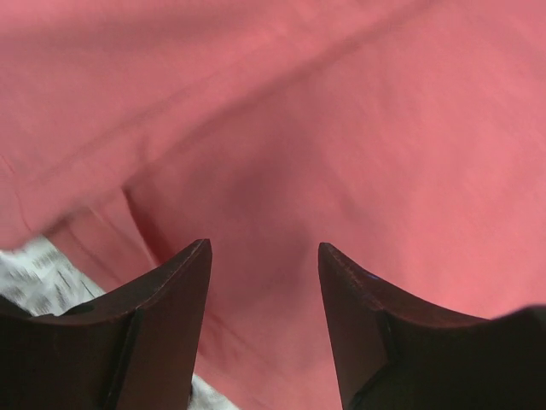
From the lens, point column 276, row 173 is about 16.0 centimetres away.
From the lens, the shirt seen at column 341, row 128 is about 15.0 centimetres away.
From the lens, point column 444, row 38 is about 13.5 centimetres away.
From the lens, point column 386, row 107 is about 14.6 centimetres away.
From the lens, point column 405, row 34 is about 13.6 centimetres away.
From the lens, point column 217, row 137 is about 15.6 centimetres away.
